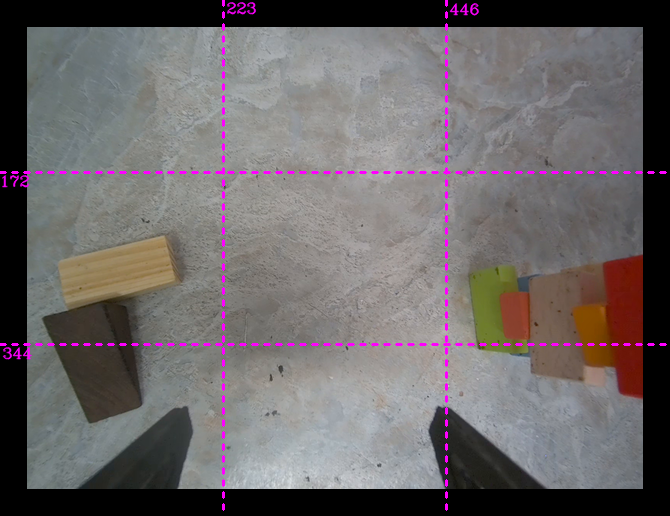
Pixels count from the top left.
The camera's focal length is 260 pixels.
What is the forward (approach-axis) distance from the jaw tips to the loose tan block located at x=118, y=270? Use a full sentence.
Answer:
Ignoring sideways offset, the loose tan block located at x=118, y=270 is ahead of the fingertips along the gripper's pointing direction by 0.083 m.
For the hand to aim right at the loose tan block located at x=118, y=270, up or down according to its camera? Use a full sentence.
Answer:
Pointing the TCP at the loose tan block located at x=118, y=270 means moving it in the image up.
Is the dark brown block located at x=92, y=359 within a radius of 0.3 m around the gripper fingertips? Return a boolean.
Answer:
true
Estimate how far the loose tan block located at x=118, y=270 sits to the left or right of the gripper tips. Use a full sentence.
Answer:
With respect to the gripper tips, the lateral displacement of the loose tan block located at x=118, y=270 is 0.117 m to the left.
